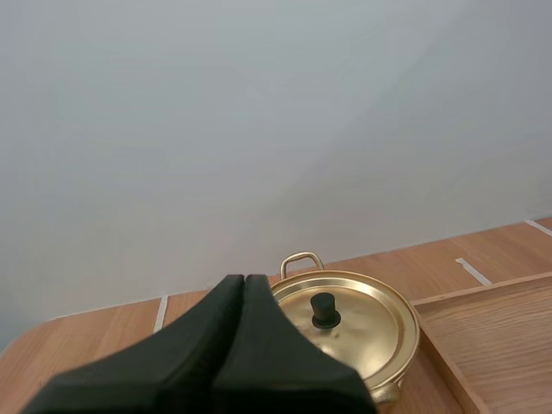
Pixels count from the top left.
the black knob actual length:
32 millimeters
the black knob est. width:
21 millimeters
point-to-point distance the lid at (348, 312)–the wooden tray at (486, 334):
164 millimeters
